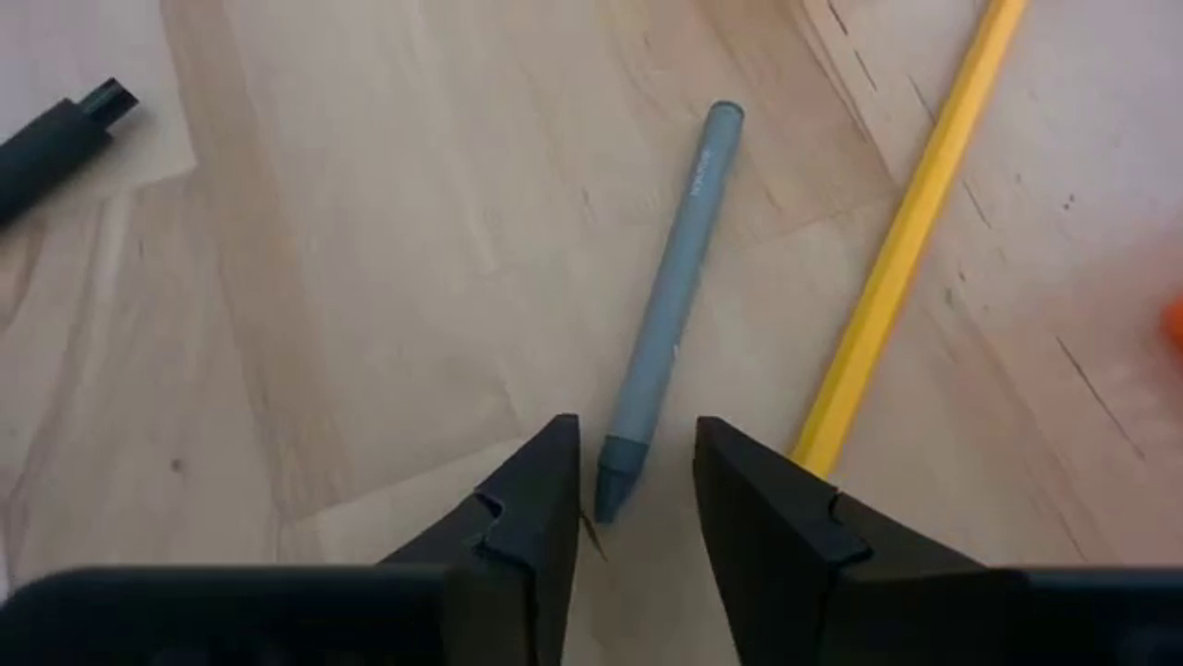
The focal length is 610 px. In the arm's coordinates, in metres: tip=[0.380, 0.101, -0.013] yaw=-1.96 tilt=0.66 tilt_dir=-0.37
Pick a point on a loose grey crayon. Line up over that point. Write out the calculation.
Loose grey crayon: at (668, 295)
Spot straight below the gripper: (646, 441)
Offset right in the image ≈ 0.006 m
Offset up in the image ≈ 0.028 m
Image right, in the arm's axes = (cos(yaw), sin(yaw)) = (cos(-1.96), sin(-1.96)) = (-0.379, -0.925)
Image up, in the arm's axes = (-sin(yaw), cos(yaw)) = (0.925, -0.379)
Move = offset right * image right + offset up * image up = 0.006 * (-0.379, -0.925) + 0.028 * (0.925, -0.379) = (0.024, -0.016) m
New position = tip + move = (0.380, 0.101) + (0.024, -0.016) = (0.404, 0.085) m
Length of the move = sqrt(0.024^2 + (-0.016)^2) = 0.029 m
Lined up before the move (within 0.02 m)? 0.029 >= 0.02, so no
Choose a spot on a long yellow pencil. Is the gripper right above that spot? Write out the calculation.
Long yellow pencil: at (908, 241)
Spot straight below the gripper: (646, 441)
Offset right in the image ≈ 0.054 m
Offset up in the image ≈ 0.039 m
Image right, in the arm's axes = (cos(yaw), sin(yaw)) = (cos(-1.96), sin(-1.96)) = (-0.379, -0.925)
Image up, in the arm's axes = (-sin(yaw), cos(yaw)) = (0.925, -0.379)
Move = offset right * image right + offset up * image up = 0.054 * (-0.379, -0.925) + 0.039 * (0.925, -0.379) = (0.016, -0.065) m
New position = tip + move = (0.380, 0.101) + (0.016, -0.065) = (0.396, 0.036) m
Length of the move = sqrt(0.016^2 + (-0.065)^2) = 0.067 m
Lined up (within 0.02 m)? 0.067 >= 0.02, so no
